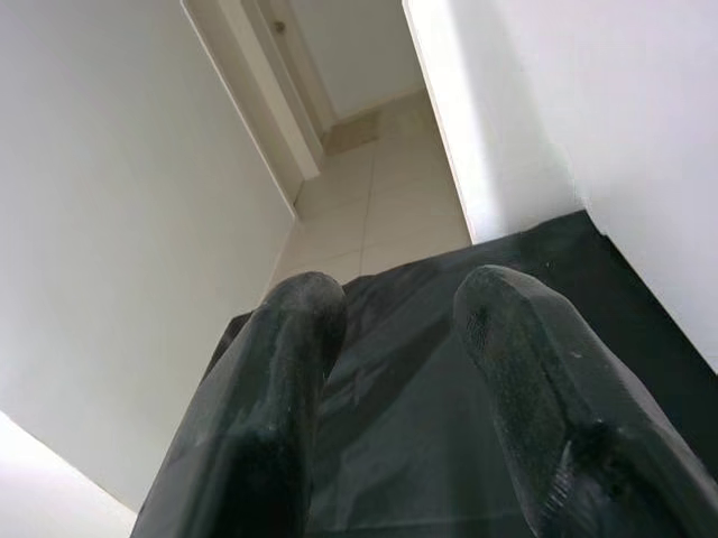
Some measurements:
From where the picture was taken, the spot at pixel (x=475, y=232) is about 18.5in away.
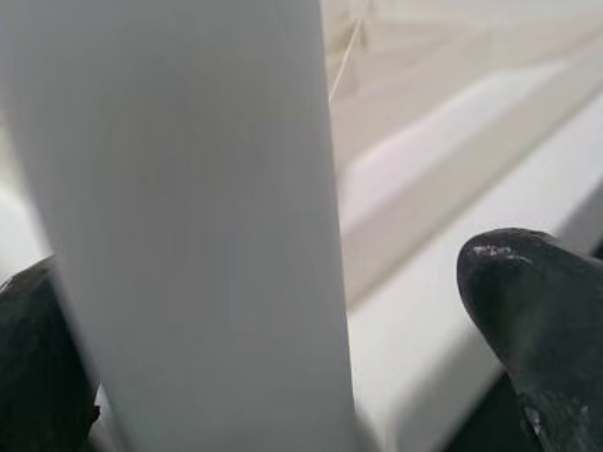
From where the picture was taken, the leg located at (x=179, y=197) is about 2.3in away.
